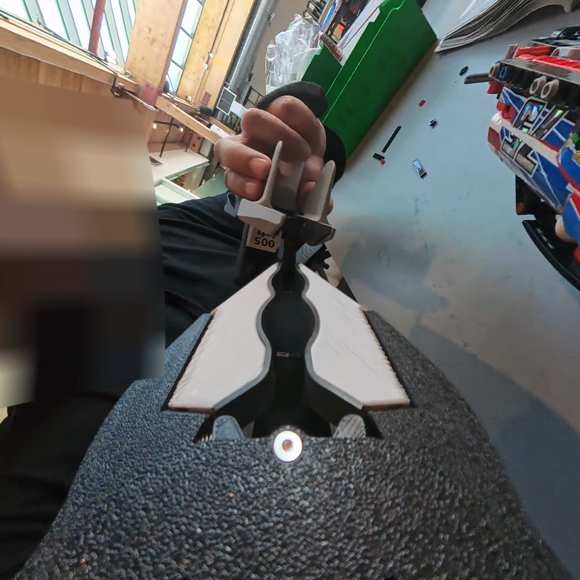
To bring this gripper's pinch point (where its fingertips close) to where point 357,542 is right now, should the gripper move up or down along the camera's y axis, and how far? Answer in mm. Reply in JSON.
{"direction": "down", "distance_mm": 55}

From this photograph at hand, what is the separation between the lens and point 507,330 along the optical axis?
17.3 centimetres

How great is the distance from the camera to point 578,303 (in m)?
0.15

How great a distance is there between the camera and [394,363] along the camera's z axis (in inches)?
2.98

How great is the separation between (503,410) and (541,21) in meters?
0.41

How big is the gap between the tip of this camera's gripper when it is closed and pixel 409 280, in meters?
0.18

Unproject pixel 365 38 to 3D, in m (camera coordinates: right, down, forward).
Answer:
(0.186, -0.621, 0.602)

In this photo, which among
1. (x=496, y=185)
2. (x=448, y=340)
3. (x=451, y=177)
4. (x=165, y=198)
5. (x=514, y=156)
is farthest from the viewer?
(x=165, y=198)

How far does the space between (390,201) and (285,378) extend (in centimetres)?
30.1

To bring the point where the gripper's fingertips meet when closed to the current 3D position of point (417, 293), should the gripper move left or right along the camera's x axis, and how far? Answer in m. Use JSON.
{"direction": "right", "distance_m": 0.134}

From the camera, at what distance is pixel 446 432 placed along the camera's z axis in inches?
2.28

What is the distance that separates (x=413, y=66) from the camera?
49.5 cm

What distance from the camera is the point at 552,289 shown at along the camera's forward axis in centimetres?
16.1

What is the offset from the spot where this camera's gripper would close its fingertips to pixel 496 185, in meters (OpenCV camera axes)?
(0.195, -0.085, 0.077)

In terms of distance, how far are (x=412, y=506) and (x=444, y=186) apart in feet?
1.09

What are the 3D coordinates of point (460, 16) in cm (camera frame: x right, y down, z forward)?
(29.8, -48.0, 42.6)

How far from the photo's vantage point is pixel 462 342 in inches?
7.72

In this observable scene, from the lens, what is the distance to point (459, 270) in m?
0.23

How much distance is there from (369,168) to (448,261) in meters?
0.33

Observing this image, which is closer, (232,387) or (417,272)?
(232,387)

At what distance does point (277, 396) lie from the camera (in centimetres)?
28.4

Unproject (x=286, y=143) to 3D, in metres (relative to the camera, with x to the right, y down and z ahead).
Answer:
(-0.003, -0.122, 0.203)

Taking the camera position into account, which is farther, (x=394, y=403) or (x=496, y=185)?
(x=496, y=185)

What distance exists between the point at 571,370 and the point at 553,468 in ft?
0.18

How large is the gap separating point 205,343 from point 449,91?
19.43 inches

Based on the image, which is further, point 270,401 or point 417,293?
point 417,293

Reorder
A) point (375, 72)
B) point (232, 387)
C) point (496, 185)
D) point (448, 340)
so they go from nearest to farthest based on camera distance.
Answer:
point (232, 387), point (448, 340), point (496, 185), point (375, 72)
